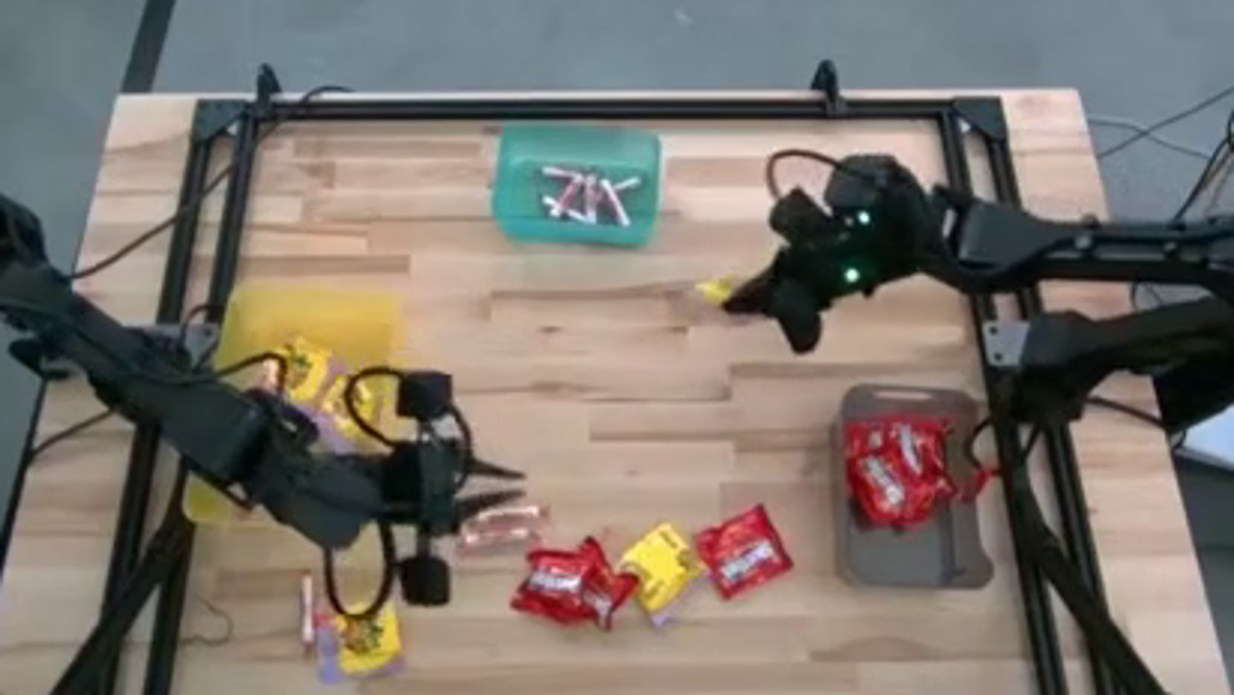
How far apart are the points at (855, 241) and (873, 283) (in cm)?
4.2
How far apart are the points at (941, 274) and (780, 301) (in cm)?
13.6
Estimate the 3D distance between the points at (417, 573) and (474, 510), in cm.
6.9
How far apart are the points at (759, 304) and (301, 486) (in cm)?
46.6
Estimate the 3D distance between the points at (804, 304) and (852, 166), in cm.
12.7
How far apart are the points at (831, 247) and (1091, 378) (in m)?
0.273
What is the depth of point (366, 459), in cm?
75.8
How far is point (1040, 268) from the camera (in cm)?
78.0
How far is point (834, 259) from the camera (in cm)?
87.6
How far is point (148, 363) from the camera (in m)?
0.700
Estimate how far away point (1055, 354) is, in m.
0.879
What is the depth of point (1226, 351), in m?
0.767
